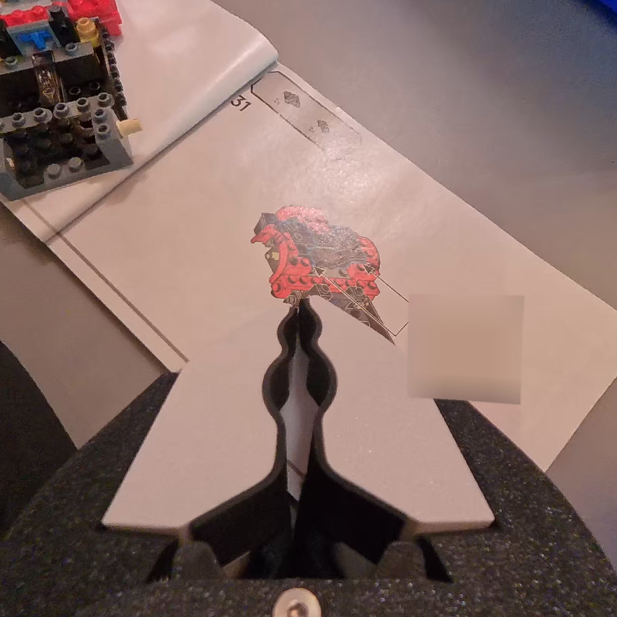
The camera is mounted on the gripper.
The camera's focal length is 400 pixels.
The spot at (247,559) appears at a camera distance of 11.8 centimetres.
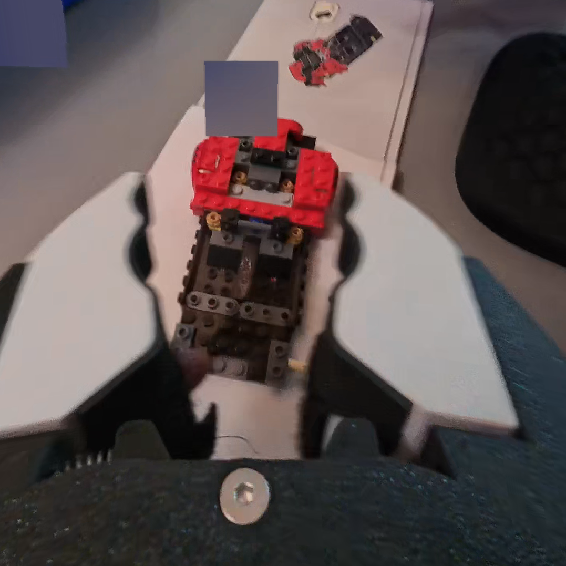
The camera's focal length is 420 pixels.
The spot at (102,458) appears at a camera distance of 7.3 centimetres.
